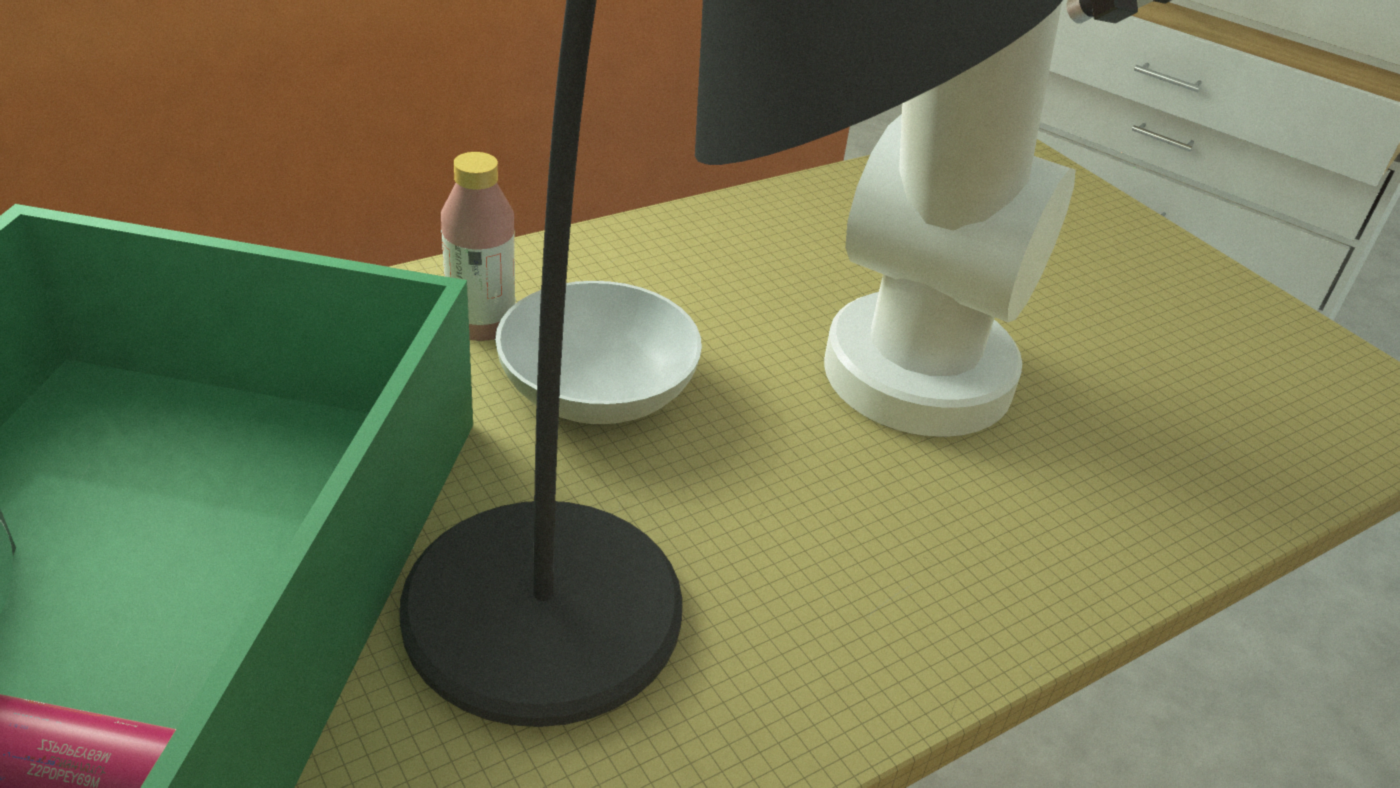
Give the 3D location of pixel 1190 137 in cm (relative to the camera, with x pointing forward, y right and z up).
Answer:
(218.8, 91.9, 48.1)

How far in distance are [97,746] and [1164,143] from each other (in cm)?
214.9

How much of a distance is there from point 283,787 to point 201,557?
17.9 centimetres

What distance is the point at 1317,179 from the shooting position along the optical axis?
2083 mm

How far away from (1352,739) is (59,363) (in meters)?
1.675

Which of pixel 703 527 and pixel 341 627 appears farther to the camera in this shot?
pixel 703 527

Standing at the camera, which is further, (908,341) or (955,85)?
(908,341)

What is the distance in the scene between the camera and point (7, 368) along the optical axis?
0.756 metres

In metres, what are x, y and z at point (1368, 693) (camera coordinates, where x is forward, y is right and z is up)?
(1.709, 0.978, -0.438)

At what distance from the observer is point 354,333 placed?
29.89 inches

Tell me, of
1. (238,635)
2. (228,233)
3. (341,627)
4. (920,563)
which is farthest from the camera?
(228,233)

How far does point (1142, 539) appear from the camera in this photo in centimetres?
77.6

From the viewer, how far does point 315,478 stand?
2.454 ft

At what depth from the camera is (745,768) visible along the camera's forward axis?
2.017 ft

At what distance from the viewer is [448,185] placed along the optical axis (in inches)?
48.95

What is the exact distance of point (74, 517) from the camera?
2.312ft

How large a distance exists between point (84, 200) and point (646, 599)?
2.316 feet

